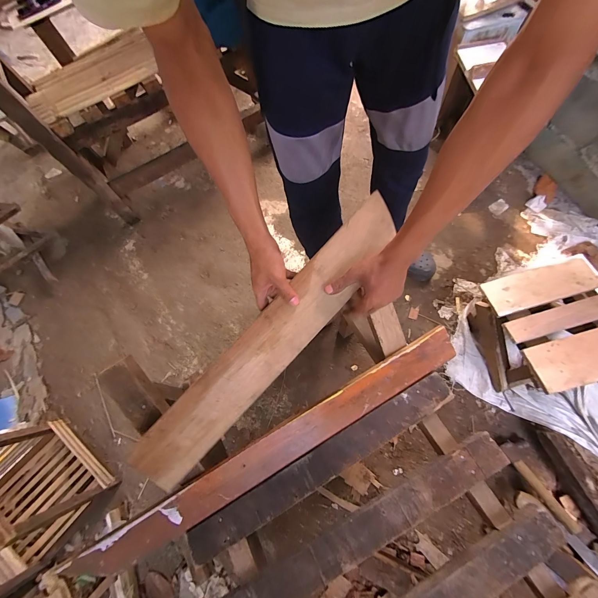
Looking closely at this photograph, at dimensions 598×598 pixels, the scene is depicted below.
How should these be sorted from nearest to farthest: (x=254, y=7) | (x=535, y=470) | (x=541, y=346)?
(x=254, y=7) → (x=541, y=346) → (x=535, y=470)

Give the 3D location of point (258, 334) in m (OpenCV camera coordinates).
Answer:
(-0.072, 0.063, 0.485)

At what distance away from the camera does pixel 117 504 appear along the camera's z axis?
84.8 cm

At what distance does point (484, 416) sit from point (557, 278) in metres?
0.460

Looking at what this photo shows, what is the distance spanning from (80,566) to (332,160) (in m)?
0.946

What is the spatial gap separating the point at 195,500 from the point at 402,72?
0.877m

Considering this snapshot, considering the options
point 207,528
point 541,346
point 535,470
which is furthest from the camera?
point 535,470

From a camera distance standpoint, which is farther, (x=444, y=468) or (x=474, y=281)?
(x=474, y=281)

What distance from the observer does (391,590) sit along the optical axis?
72.9 centimetres

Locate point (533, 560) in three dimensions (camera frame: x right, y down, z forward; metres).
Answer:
(0.425, 0.474, 0.502)

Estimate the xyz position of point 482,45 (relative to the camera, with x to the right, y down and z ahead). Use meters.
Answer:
(0.758, -1.045, 1.143)

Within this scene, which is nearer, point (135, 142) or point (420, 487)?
point (420, 487)

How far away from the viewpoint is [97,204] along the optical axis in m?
1.354

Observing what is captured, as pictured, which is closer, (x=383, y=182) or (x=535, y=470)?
(x=383, y=182)

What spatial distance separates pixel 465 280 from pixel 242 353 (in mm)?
941

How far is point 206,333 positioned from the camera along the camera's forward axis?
3.495 feet

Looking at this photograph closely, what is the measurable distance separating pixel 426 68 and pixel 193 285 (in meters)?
1.008

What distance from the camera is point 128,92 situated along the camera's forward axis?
0.988 meters

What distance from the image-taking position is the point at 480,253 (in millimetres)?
1098

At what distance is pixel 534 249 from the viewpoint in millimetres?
1064

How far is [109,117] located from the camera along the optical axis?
982mm

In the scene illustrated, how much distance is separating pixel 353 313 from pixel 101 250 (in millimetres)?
1274

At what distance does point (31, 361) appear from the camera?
1.058 m
